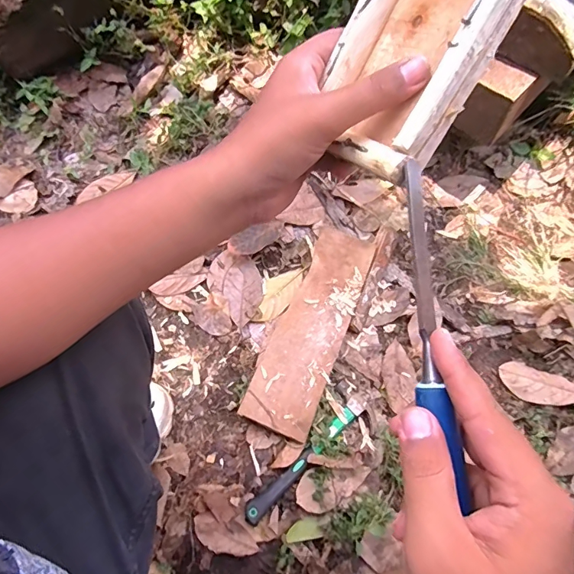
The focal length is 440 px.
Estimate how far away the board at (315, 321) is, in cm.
77.1
